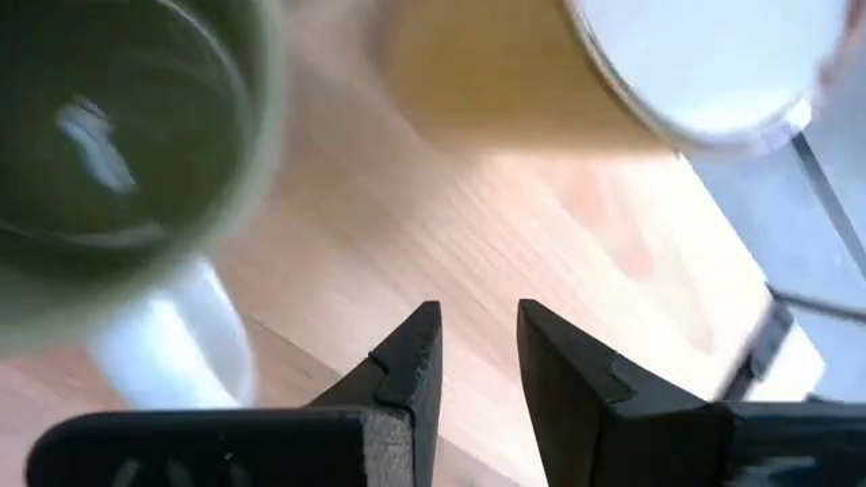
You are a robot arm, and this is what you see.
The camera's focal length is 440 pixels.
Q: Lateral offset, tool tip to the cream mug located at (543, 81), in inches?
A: right 0.4 in
